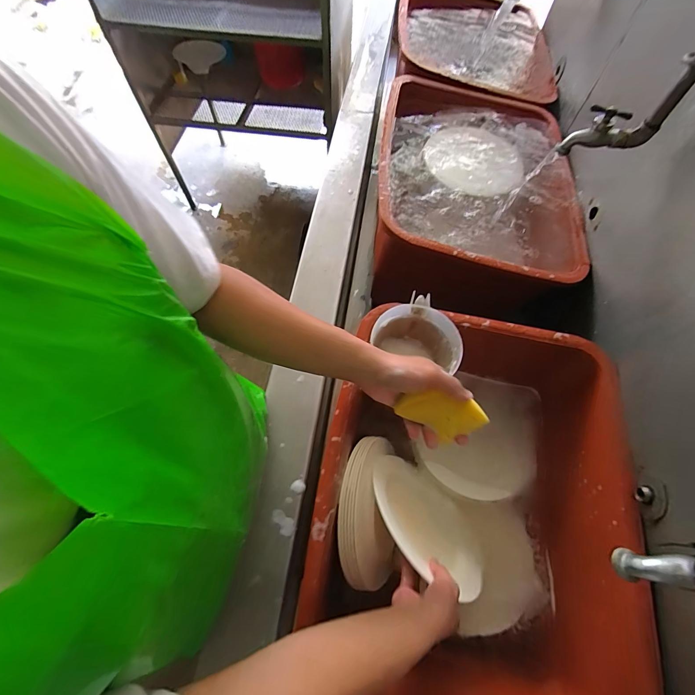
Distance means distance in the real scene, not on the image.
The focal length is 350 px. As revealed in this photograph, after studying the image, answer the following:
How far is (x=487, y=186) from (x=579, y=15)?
2.087 ft

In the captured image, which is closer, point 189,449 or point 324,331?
point 189,449

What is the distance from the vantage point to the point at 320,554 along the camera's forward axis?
1.516 feet

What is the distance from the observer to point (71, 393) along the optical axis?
0.584 feet

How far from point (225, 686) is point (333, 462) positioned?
0.843 feet

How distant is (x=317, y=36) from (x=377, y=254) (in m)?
0.920

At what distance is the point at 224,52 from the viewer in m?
1.507

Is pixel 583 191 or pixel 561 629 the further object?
pixel 583 191

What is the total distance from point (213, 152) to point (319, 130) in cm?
90.4

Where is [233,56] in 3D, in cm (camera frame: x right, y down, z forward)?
(-50.8, -130.8, 151.9)

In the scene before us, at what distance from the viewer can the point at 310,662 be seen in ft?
1.061

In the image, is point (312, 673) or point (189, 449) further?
point (312, 673)

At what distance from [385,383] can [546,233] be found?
545 millimetres

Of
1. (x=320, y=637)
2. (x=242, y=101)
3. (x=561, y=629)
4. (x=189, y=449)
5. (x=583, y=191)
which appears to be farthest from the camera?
(x=242, y=101)

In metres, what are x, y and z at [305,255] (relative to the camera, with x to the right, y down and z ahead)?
(-0.094, -0.207, 0.770)

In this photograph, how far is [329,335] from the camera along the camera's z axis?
420mm

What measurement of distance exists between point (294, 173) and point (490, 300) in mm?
1525

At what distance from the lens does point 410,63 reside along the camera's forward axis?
860 mm

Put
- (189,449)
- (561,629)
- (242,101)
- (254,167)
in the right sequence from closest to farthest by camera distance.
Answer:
(189,449) → (561,629) → (242,101) → (254,167)

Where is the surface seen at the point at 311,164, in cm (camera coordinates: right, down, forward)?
(-18.2, -94.0, 175.0)

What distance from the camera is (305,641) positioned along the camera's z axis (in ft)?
1.131

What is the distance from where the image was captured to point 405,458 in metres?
0.688

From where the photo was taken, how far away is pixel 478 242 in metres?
0.689
